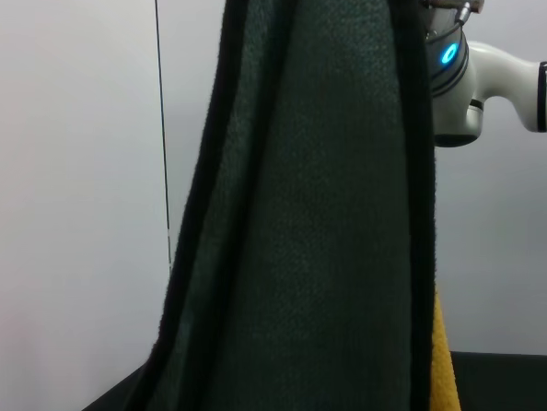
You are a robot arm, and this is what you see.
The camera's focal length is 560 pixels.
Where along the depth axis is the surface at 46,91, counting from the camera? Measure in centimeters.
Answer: 60.9 cm.
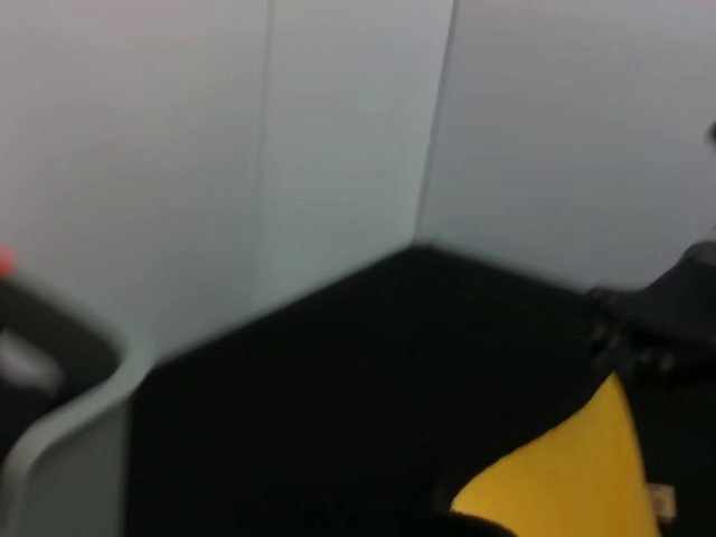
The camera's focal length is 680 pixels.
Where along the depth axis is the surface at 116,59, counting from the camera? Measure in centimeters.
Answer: 48.7 cm.
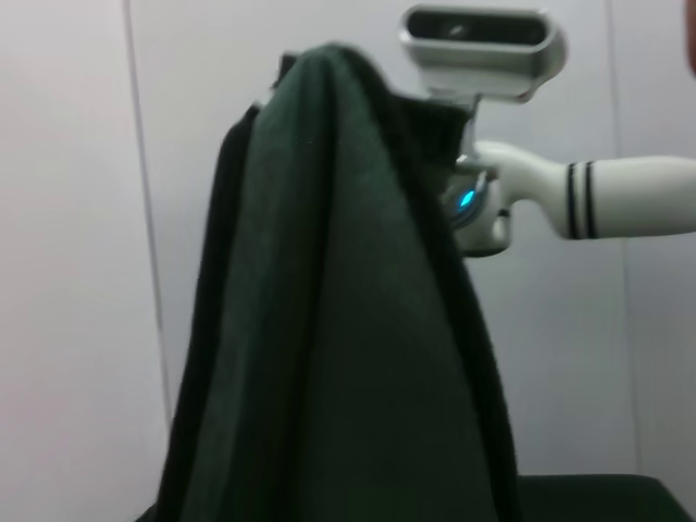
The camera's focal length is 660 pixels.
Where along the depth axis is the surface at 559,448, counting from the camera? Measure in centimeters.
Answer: 85.8 cm.
